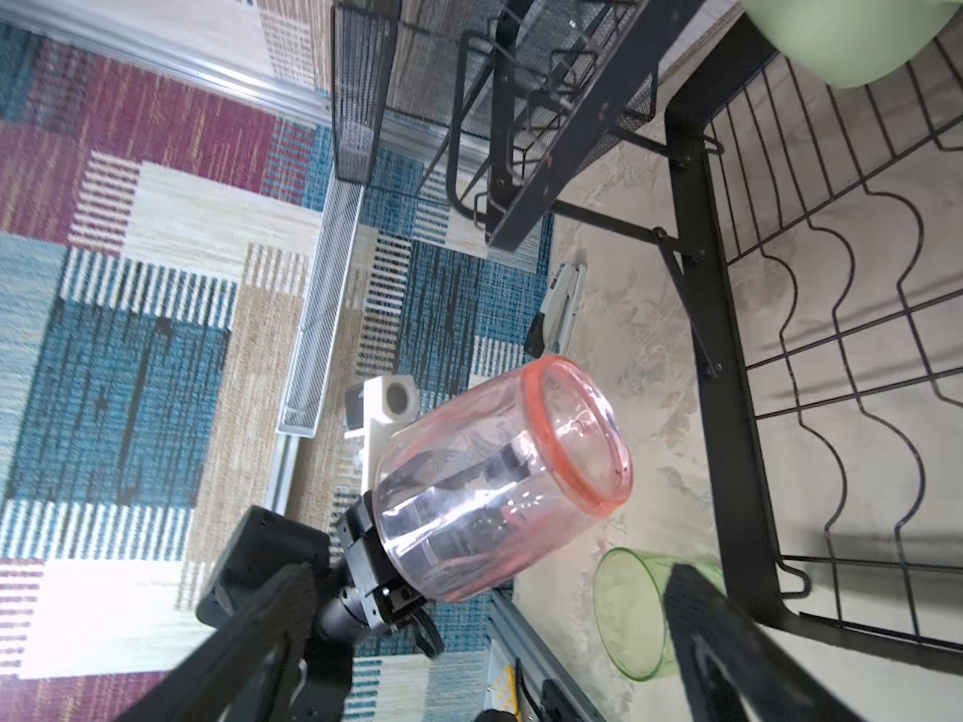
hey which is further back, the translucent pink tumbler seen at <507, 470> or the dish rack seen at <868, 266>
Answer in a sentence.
Between the dish rack seen at <868, 266> and the translucent pink tumbler seen at <507, 470>, the one that lies farther from the camera is the dish rack.

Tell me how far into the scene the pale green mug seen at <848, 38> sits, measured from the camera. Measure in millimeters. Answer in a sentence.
In this image, the depth of the pale green mug seen at <848, 38> is roughly 249 millimeters.

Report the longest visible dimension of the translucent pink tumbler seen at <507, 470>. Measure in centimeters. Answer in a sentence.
In the real world, the longest dimension of the translucent pink tumbler seen at <507, 470> is about 11.6 centimeters.

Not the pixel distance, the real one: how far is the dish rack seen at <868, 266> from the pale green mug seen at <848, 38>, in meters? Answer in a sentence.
The dish rack seen at <868, 266> and the pale green mug seen at <848, 38> sit about 0.132 meters from each other.

